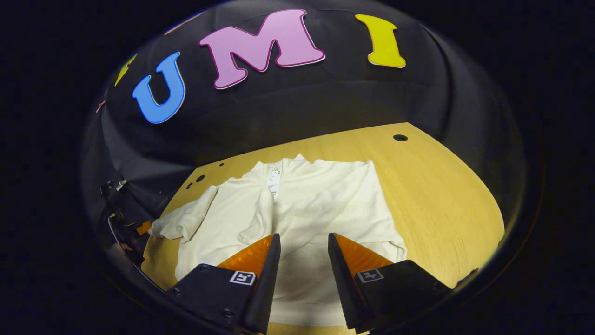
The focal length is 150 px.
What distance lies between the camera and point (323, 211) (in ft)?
0.863

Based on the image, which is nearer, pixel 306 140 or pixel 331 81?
pixel 331 81

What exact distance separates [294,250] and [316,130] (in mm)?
482

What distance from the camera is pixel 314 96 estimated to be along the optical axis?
442mm

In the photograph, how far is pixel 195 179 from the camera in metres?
0.566

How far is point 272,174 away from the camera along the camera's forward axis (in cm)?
43.5

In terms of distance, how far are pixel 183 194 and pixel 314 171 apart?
56.1cm

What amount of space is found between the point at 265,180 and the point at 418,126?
716 millimetres

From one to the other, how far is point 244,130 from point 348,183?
0.439m

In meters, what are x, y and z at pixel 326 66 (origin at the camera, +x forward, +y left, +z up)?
(0.354, -0.089, 0.377)

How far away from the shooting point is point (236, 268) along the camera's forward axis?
80 mm

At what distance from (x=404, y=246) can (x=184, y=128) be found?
0.779 m

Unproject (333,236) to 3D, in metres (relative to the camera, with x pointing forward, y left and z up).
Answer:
(0.138, -0.036, -0.076)

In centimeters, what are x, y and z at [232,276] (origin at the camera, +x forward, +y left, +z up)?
(6.3, 4.1, -7.4)

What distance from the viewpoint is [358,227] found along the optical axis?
23.0cm

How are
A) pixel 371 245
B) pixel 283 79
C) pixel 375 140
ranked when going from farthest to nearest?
pixel 375 140 → pixel 283 79 → pixel 371 245

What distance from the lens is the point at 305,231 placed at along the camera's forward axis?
241mm

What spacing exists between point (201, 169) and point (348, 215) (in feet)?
2.313

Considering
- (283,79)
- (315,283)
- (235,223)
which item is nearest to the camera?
(315,283)

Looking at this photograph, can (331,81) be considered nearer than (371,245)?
No

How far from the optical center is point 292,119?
0.513m

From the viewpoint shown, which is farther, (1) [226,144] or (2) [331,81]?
(1) [226,144]

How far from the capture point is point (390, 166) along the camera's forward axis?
341 millimetres
